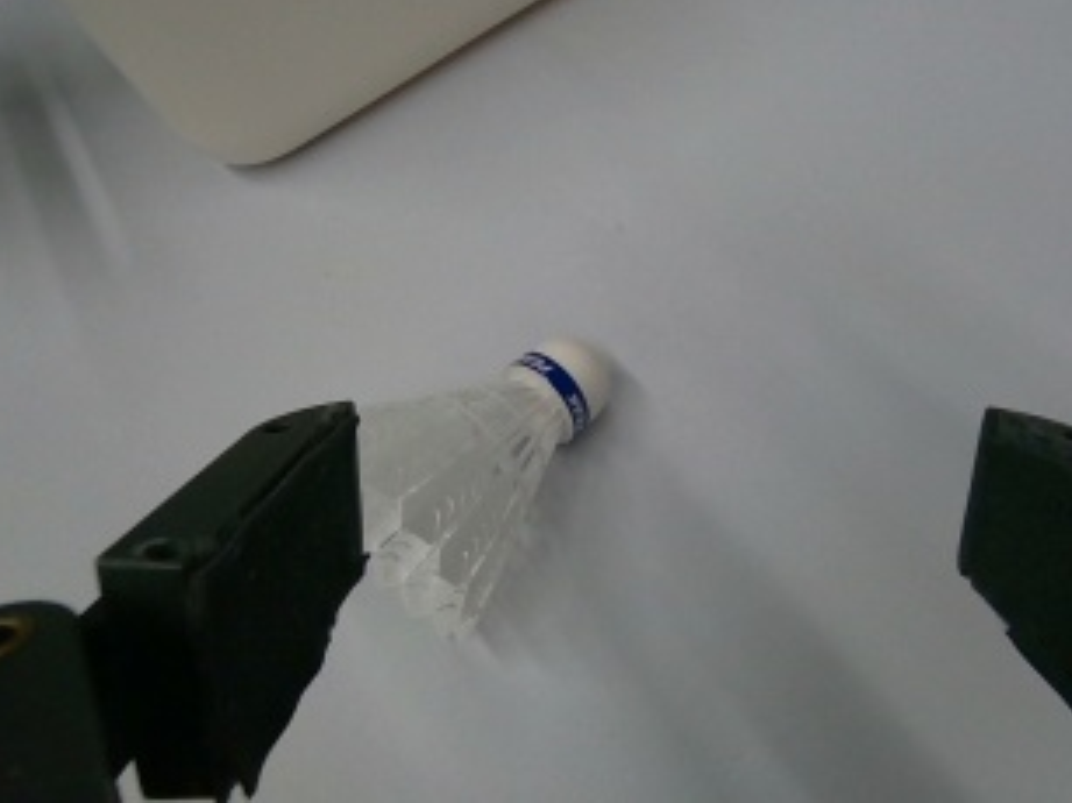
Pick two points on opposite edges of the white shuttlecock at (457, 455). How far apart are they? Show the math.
Real size ≈ 4.3 cm
Endpoints: (378, 409), (531, 499)
Size in the image = √((531 − 378)² + (499 − 409)²) = 178 px
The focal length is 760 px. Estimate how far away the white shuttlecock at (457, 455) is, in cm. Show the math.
Distance = focal length × real size ÷ size in the image = 760 × 4.3 ÷ 178 = 18.4 cm
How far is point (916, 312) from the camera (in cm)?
21.3
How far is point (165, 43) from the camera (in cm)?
25.0
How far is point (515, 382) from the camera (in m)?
0.197
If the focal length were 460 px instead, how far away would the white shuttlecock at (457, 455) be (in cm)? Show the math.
Distance = focal length × real size ÷ size in the image = 460 × 4.3 ÷ 178 = 11.1 cm
